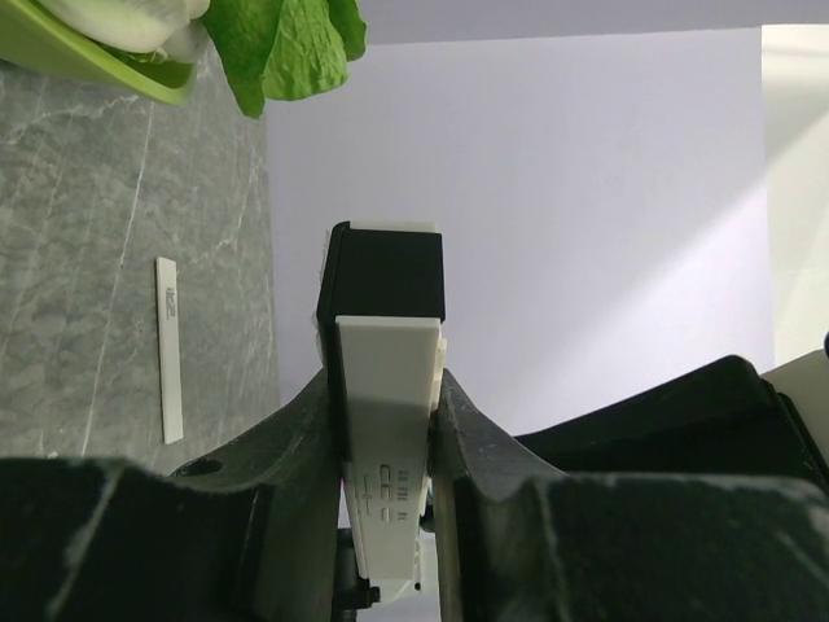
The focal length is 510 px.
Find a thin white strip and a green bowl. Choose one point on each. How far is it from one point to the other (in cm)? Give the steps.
Thin white strip: at (165, 268), depth ~ 41.9 cm
Green bowl: at (35, 42), depth ~ 19.6 cm
Gap across the image ~ 9.0 cm
Depth gap = 41.9 - 19.6 = 22.3 cm
Straight-line distance = sqrt(gap across the image**2 + depth gap**2) = sqrt(9.0**2 + 22.3**2) = 24.0 cm
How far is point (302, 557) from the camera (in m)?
0.085
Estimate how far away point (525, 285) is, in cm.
83.6
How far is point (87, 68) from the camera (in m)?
0.220
